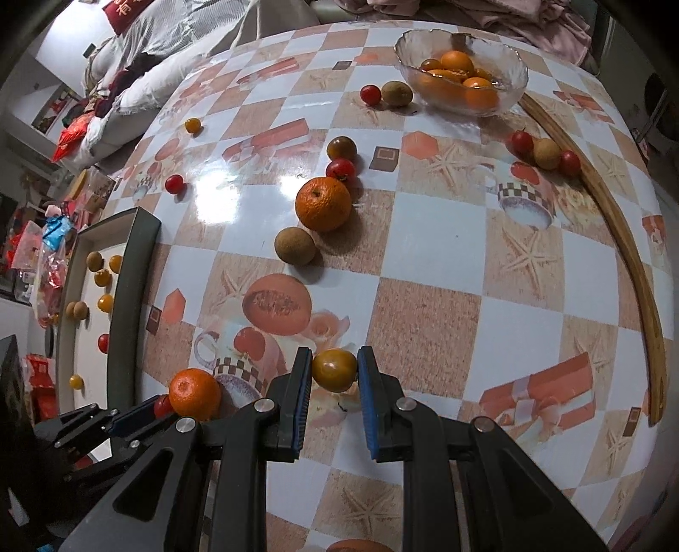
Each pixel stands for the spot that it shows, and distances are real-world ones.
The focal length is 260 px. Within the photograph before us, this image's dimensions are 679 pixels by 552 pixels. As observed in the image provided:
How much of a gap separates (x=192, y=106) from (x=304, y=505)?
505mm

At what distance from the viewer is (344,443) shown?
14.1 centimetres

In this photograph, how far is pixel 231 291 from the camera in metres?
0.185

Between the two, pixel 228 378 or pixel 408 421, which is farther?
pixel 228 378

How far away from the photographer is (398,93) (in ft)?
0.561

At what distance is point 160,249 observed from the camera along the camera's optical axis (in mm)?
221

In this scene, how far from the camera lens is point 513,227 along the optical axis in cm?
14.3

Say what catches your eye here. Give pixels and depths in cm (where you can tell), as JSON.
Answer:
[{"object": "red tomato", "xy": [340, 169], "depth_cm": 16.5}, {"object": "olive-yellow cherry tomato", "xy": [334, 370], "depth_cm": 10.9}, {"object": "curved wooden strip", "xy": [624, 238]}, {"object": "longan", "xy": [295, 245], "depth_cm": 15.7}, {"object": "glass bowl", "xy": [509, 55]}]

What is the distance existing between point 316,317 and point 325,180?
3.40 inches

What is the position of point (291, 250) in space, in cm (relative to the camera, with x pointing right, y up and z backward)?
(-2.5, 2.4, -15.7)

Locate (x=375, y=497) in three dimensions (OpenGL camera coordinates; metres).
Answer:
(0.027, -0.132, -0.126)

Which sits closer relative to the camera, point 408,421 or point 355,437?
point 408,421

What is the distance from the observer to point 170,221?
22.6cm

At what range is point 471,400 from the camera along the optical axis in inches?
5.03

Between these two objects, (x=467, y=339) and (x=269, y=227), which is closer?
(x=467, y=339)

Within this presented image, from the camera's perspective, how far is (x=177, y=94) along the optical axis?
332mm

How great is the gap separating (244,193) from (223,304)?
0.096 m

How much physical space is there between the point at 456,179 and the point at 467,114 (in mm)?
72
